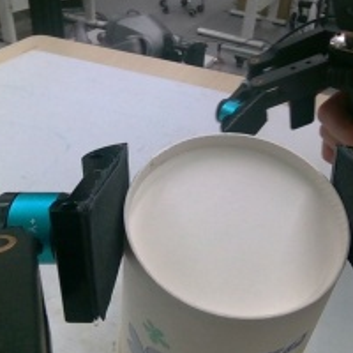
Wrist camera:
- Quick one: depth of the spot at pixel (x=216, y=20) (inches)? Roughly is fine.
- 122 inches
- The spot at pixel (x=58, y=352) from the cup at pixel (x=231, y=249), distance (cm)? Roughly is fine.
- 18 centimetres
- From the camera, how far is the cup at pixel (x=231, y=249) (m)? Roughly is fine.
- 0.08 metres
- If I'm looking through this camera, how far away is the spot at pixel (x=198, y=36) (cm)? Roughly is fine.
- 273 centimetres
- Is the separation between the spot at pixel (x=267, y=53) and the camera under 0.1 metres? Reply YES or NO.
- NO
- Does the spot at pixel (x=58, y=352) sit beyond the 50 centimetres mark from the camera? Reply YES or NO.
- NO
